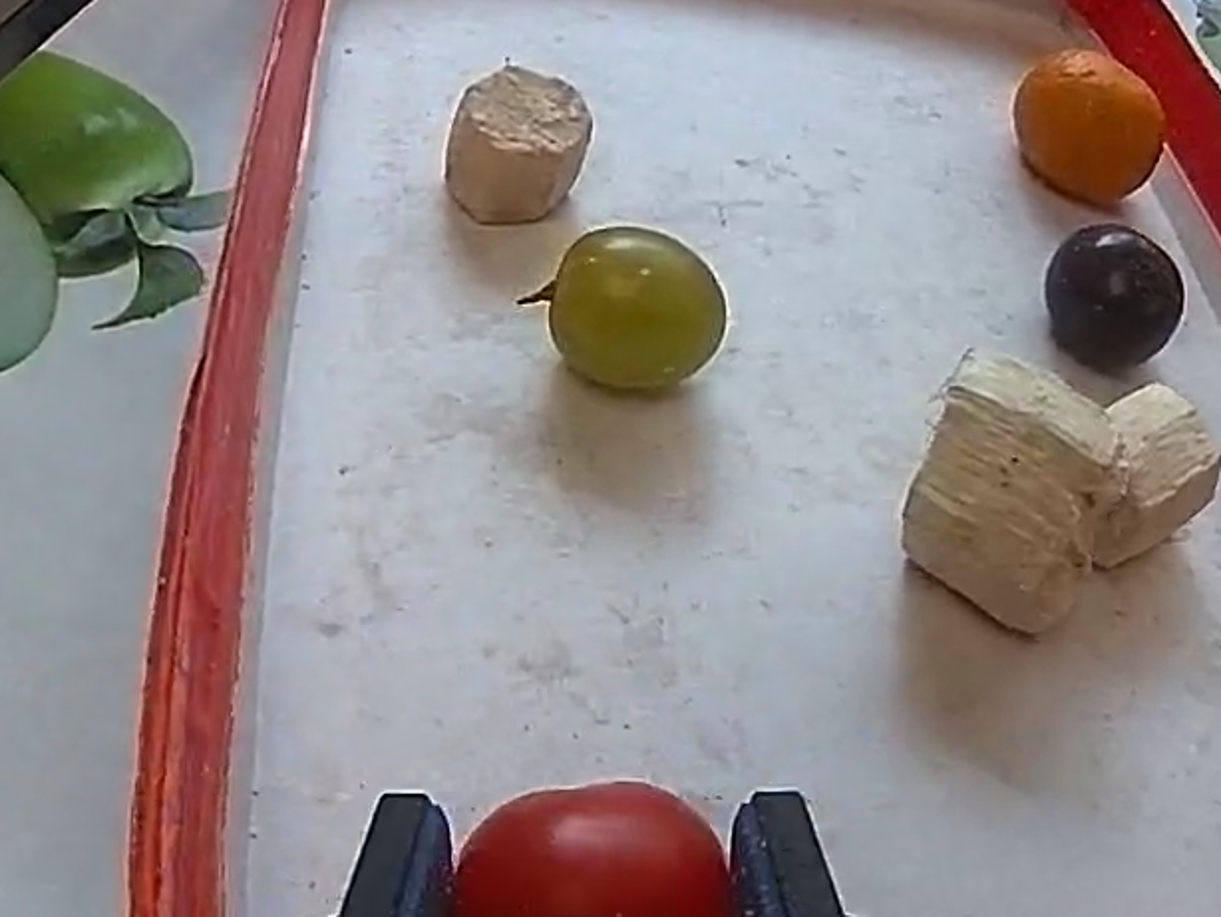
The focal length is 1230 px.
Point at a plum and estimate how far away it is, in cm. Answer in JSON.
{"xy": [1116, 295], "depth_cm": 21.1}
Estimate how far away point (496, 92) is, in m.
0.21
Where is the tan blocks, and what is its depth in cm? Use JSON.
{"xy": [1017, 494], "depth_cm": 16.4}
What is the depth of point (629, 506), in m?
0.19
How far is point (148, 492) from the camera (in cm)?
18.2
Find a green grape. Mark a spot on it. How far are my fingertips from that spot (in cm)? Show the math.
Where the fingertips would meet: at (581, 832), depth ≈ 13.1 cm
Green grape: at (639, 309), depth ≈ 18.4 cm
Forward = object depth − fingertip depth = 18.4 − 13.1 = 5.3 cm
Right of the fingertips ≈ 0.9 cm
Down from the fingertips ≈ -6.6 cm
Total distance = √(forward² + right² + down²) = √(5.3² + 0.9² + (-6.6)²) = 8.5 cm
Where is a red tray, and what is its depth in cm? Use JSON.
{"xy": [231, 325], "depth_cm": 16.2}
